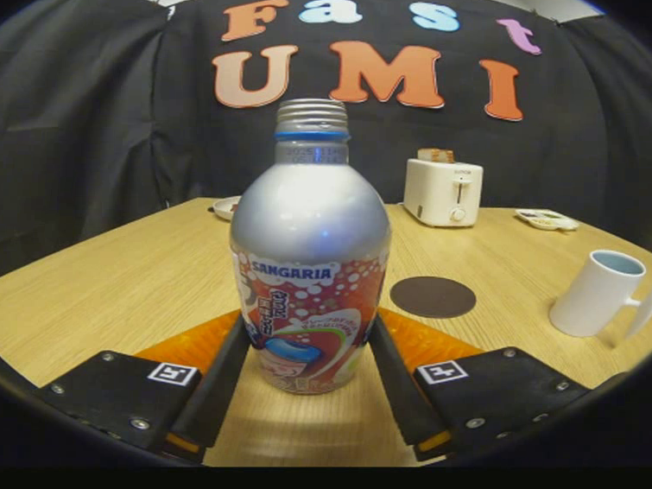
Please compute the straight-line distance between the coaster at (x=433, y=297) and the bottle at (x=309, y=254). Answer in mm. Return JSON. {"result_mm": 231}
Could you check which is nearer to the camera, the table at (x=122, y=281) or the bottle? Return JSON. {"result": "bottle"}
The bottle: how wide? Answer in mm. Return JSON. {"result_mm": 63}
